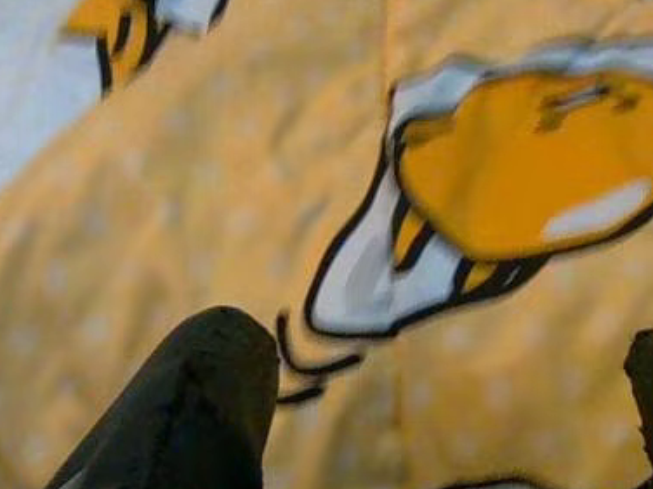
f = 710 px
The surface at (455, 176) has a depth from the camera of 30 centimeters.
The surface at (516, 420) has a depth from the camera of 26 centimeters.
The surface at (405, 391) has a depth from the camera of 26 centimeters.
The surface at (435, 231) has a depth from the camera of 29 centimeters.
The surface at (129, 410) has a depth from the camera of 7 centimeters.
The surface at (539, 446) has a depth from the camera of 26 centimeters.
